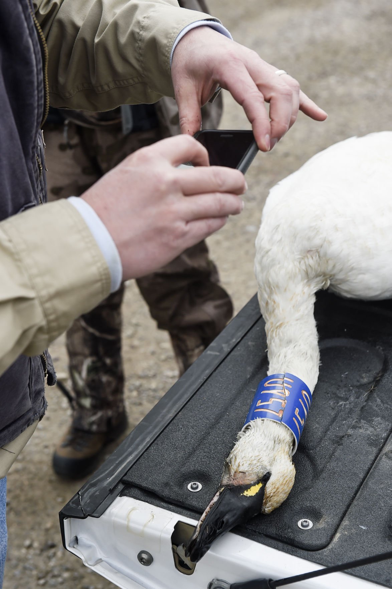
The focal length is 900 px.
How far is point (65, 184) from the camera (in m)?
1.832
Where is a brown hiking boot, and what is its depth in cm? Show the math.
Pixel: (83, 449)
Opposite edges: (54, 470), (126, 419)
Size in the image = √((126 − 54)² + (470 − 419)²) = 88 px
Physical size ≈ 20.3 cm
Distance from the camera = focal length × physical size / size in the image = 900 × 20.3 / 88 = 207.6 cm
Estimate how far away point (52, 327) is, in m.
0.964
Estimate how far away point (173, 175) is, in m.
0.982
